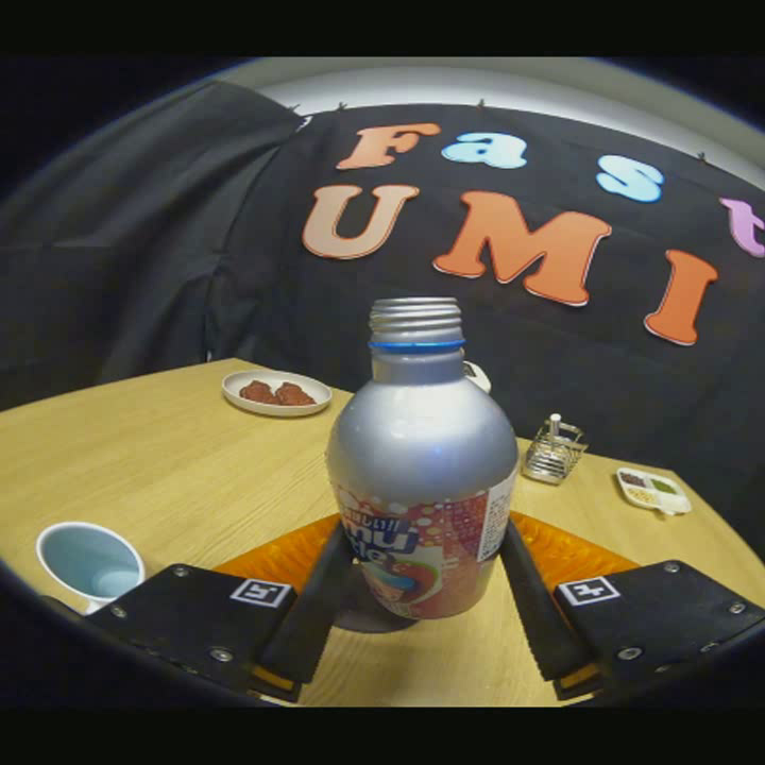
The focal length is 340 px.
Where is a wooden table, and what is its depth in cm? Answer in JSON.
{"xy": [153, 466], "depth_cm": 31.7}
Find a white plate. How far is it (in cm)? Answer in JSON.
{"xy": [277, 392], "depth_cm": 67.4}
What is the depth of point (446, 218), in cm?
81.9
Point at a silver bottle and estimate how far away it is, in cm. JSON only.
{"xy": [422, 466], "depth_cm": 9.6}
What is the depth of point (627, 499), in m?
0.546
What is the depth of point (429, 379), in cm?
10.5
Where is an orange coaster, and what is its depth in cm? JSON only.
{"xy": [568, 556], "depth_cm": 10.0}
